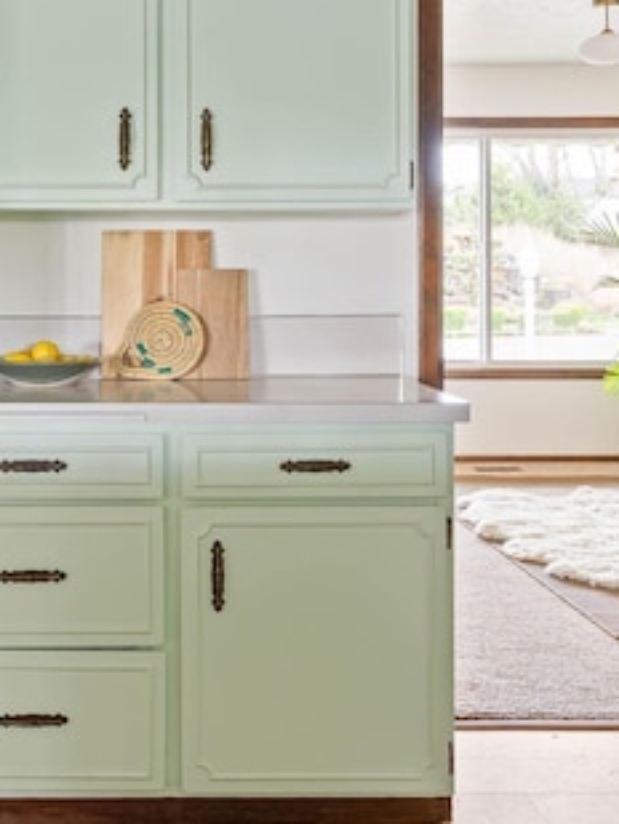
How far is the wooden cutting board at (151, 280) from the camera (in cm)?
309.0
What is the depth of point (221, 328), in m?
3.062
